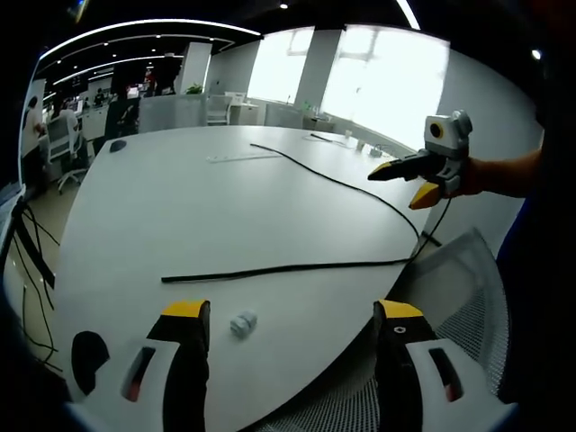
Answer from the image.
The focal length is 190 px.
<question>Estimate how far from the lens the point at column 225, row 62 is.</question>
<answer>Approx. 179.1 in</answer>
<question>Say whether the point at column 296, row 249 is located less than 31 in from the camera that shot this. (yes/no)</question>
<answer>Yes</answer>
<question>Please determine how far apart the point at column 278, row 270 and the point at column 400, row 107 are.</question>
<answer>Approx. 111.6 in</answer>
